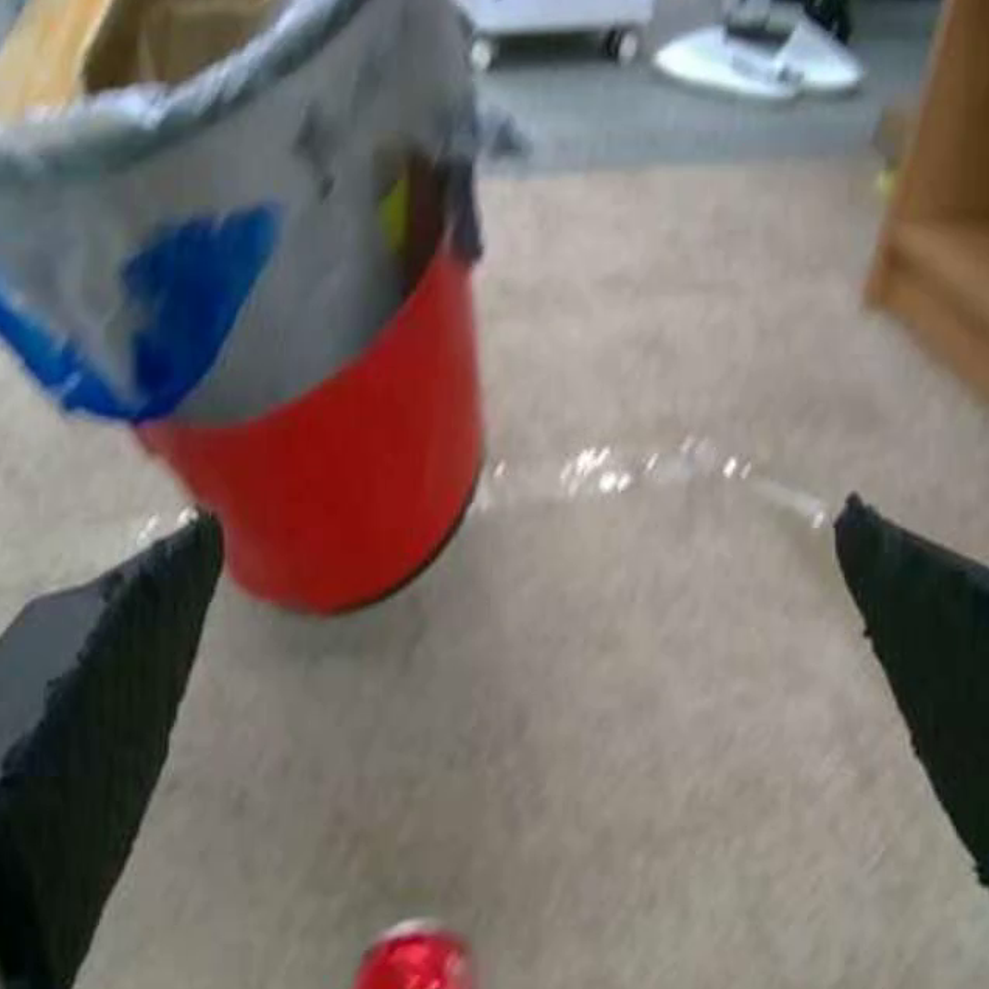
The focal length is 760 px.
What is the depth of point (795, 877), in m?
0.407
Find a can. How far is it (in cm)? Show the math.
Location: (410, 977)
Opposite edges: (356, 975), (472, 979)
Size in pixels = sqrt((472 - 356)**2 + (979 - 975)**2) = 116 px
Real size ~ 5.1 cm
Distance = focal length * real size / size in pixels = 760 * 5.1 / 116 = 33.4 cm
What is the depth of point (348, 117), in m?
0.263
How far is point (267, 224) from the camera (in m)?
0.261
